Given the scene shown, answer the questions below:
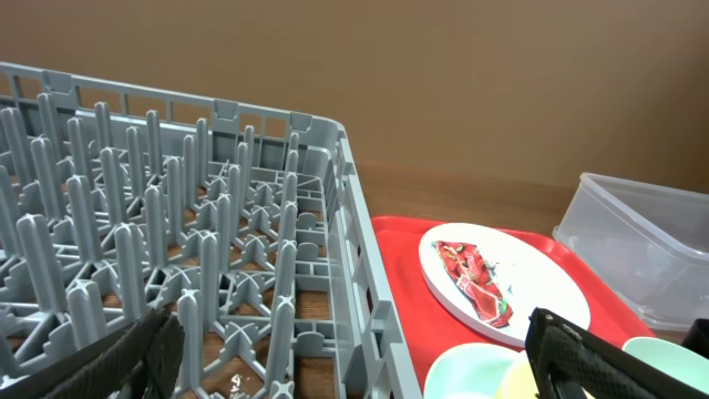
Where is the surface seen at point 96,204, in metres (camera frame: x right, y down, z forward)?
(-0.252, 0.004, 0.347)

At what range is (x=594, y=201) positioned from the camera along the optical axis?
47.0 cm

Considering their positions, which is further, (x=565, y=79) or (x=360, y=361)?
(x=565, y=79)

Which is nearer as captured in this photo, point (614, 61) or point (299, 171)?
point (299, 171)

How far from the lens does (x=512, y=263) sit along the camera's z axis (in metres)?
0.44

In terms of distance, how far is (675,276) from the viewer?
1.237ft

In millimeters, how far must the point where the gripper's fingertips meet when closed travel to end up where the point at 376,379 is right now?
121

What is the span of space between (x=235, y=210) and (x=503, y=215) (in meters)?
0.41

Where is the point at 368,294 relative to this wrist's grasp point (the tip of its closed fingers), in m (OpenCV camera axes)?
(0.010, 0.034, 0.165)

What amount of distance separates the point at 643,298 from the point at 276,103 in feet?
1.82

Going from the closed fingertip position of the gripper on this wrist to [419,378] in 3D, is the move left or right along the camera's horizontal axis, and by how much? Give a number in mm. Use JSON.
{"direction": "right", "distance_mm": 51}

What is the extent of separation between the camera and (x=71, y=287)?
26.8cm

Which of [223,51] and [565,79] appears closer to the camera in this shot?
[223,51]

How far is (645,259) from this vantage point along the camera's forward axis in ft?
1.32

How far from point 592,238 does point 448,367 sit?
34.4 centimetres

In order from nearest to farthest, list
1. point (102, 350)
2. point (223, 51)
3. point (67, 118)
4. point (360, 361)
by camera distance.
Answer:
point (102, 350), point (360, 361), point (67, 118), point (223, 51)

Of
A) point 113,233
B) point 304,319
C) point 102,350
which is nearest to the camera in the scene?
point 102,350

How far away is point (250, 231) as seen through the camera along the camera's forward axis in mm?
381

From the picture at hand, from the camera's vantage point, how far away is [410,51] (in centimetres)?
56.1

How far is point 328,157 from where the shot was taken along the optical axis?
0.48 metres

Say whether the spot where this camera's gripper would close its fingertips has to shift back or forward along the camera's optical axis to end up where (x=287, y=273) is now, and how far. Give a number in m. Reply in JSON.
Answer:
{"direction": "forward", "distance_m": 0.157}

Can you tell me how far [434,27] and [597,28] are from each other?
283 millimetres

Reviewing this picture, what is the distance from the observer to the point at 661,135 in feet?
2.36

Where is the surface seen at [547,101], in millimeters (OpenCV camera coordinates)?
(346, -177, 642)

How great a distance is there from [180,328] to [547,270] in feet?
1.42

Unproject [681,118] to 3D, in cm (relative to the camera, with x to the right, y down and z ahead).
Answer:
(64.7, -16.3, 70.5)

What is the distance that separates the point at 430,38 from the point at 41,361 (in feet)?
1.89
